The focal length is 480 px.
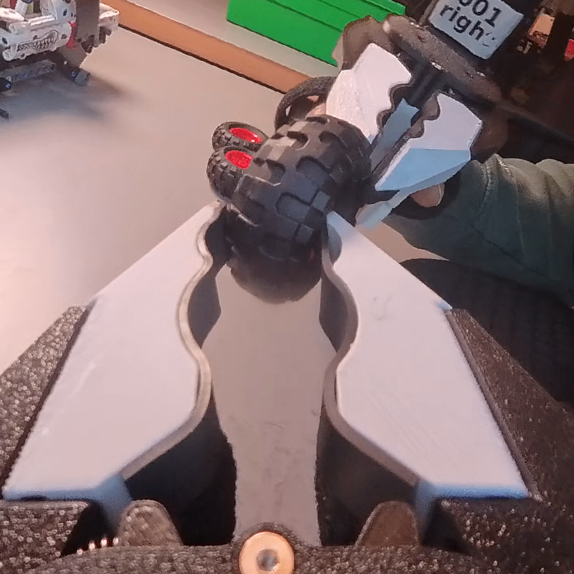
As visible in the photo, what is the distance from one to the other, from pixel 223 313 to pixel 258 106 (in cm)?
37.9

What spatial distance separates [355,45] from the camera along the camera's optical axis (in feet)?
0.69

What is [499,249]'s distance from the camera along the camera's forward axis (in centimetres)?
37.4

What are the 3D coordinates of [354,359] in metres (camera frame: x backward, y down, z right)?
(-0.085, 0.012, 0.012)

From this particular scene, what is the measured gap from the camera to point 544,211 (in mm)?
364

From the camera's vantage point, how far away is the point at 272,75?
0.63m

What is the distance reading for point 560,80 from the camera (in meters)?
1.26

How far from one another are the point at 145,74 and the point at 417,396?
557mm

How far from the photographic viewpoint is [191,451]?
0.07 m

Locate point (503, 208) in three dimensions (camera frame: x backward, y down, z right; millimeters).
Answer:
(-356, -60, 162)

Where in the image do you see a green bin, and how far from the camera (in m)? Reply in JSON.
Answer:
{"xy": [299, 1], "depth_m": 0.674}

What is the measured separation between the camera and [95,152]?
14.57 inches

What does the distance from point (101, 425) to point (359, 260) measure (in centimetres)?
6.4

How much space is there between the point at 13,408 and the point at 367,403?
5.5 centimetres

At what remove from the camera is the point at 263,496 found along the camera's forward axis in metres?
0.21
